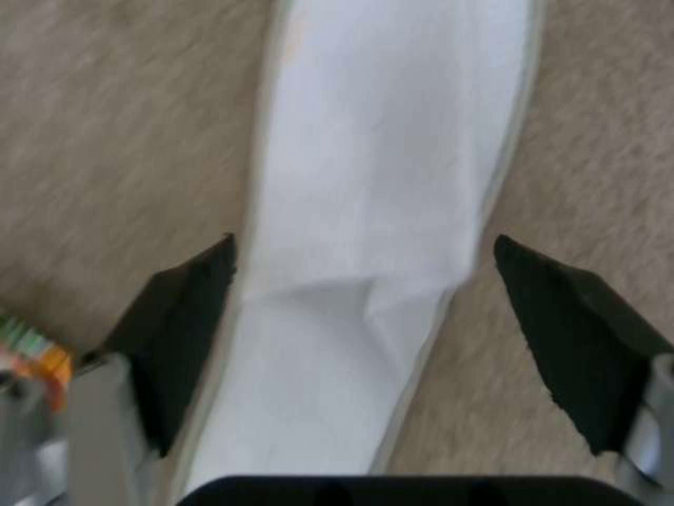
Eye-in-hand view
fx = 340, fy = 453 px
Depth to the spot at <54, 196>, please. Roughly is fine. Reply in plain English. Around 0.15 m.
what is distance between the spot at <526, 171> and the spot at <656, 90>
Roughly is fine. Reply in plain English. The distance is about 0.07 m.
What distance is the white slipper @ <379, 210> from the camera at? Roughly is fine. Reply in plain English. It's about 0.15 m away.
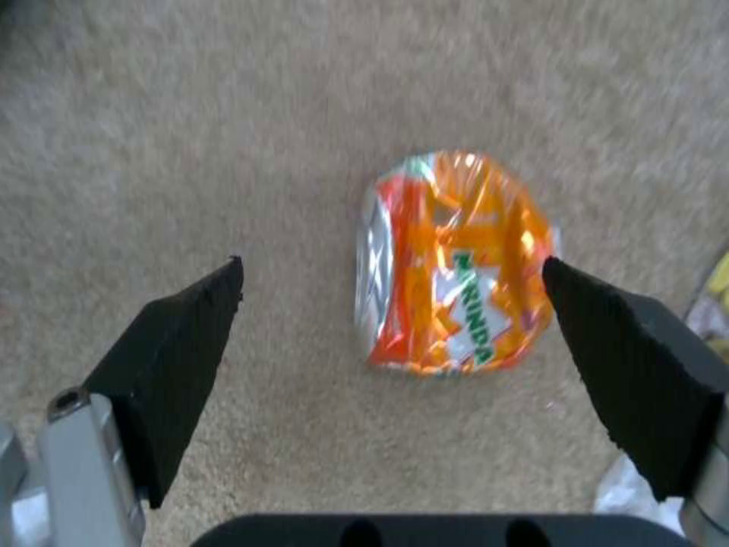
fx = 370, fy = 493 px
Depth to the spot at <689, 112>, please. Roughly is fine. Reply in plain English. Around 0.22 m.
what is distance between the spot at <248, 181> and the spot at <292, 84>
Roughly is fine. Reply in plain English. The distance is about 0.05 m.
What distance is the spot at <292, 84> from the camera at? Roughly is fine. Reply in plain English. It's about 0.21 m away.
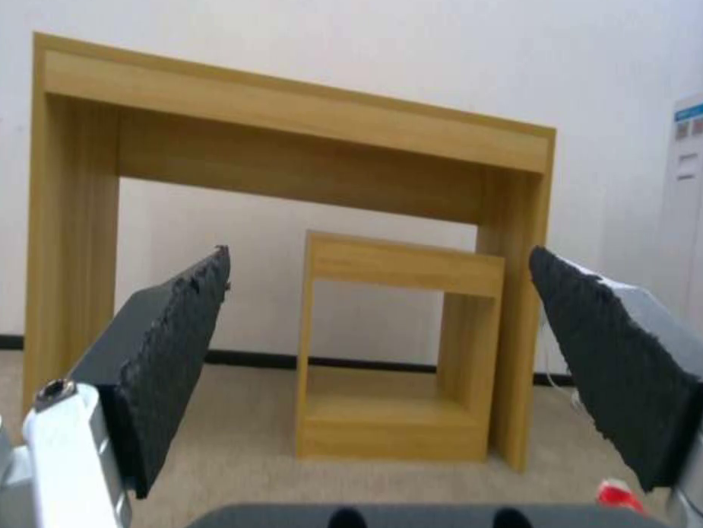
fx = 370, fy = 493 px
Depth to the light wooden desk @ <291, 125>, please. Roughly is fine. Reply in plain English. Around 0.93 m.
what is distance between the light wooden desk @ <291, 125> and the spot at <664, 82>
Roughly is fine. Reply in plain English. The distance is about 1.96 m.
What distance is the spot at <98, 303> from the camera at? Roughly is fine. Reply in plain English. It's about 1.13 m away.
